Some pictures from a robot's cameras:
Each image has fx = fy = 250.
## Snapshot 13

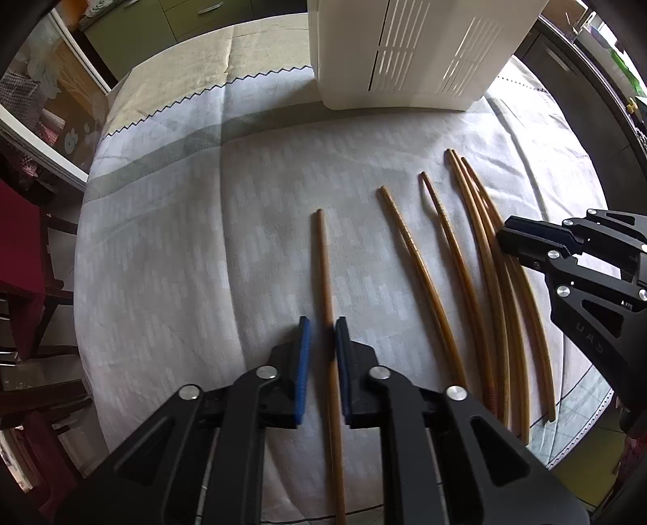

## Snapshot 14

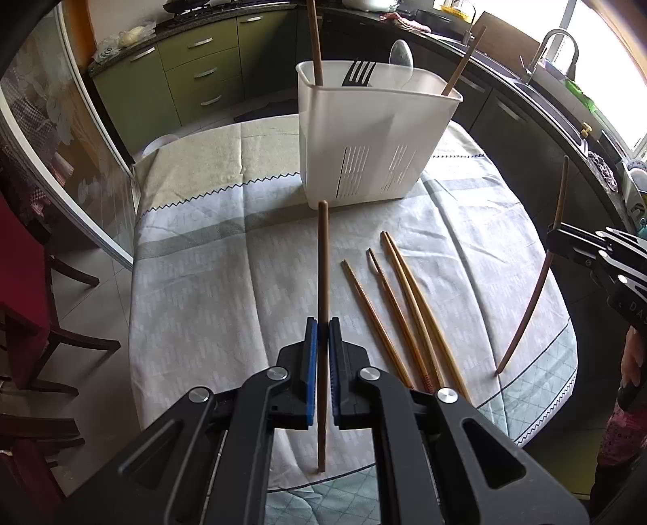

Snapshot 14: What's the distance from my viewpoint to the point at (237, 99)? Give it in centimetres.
Roughly 136.5 centimeters.
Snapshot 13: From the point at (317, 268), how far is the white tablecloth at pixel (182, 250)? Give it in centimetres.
Best guess: 8.3 centimeters.
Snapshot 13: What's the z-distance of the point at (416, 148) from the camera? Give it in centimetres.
It's 14.9 centimeters away.
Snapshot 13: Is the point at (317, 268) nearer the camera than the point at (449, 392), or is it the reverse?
The point at (449, 392) is closer.
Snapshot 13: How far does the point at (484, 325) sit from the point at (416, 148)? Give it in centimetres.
Roughly 12.6 centimeters.
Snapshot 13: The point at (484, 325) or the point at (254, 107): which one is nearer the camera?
Closer: the point at (484, 325)
